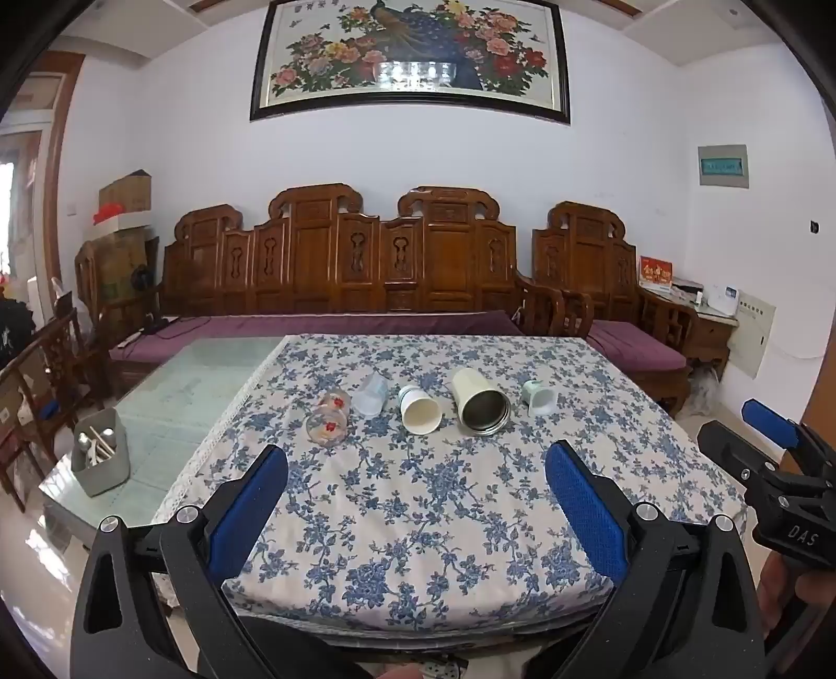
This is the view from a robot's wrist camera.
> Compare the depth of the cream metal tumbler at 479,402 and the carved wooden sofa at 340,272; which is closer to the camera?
the cream metal tumbler
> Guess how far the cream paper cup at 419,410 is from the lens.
54.9 centimetres
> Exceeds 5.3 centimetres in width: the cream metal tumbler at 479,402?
yes
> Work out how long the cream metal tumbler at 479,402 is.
12.6 centimetres
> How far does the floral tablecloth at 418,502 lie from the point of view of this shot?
41.4 centimetres
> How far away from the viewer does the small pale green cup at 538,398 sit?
60.6 centimetres
